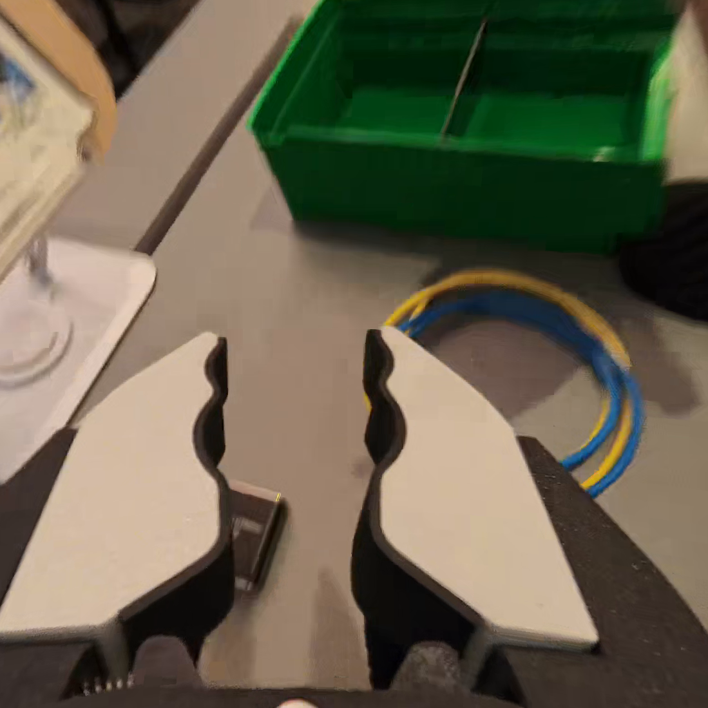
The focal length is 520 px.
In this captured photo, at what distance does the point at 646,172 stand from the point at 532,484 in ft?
1.038

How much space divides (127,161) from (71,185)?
0.836 feet

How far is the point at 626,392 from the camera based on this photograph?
357 millimetres

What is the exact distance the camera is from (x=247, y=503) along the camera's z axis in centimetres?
32.4

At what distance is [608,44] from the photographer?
1.538 ft

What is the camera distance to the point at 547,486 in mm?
85

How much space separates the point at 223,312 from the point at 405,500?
377mm

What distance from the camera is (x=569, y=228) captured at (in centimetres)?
39.9

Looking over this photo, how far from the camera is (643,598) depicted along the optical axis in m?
0.070

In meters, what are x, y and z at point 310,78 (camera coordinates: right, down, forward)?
(-0.042, -0.247, 0.475)

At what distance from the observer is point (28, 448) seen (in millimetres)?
379

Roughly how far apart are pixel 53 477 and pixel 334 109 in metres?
0.528

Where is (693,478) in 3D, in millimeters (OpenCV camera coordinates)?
(199, 75, 329)

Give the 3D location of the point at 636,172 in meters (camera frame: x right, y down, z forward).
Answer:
(0.168, -0.109, 0.338)

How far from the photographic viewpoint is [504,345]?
389mm

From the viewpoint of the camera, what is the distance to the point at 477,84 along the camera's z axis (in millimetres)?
528
